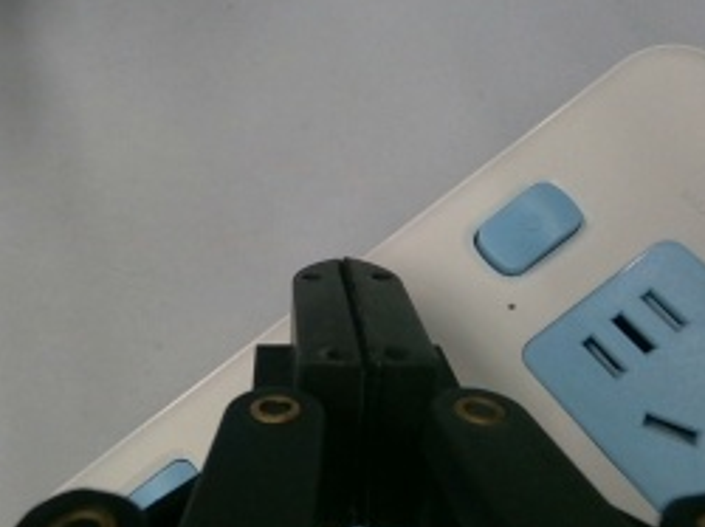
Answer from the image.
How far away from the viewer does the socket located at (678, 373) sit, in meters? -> 0.098 m
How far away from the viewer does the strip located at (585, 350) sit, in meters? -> 0.102 m
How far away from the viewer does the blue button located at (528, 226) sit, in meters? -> 0.111 m
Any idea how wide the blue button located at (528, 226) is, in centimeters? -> 1.2 cm
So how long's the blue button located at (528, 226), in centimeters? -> 1.9 cm
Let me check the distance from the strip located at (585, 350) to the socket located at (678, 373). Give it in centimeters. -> 1.4 cm
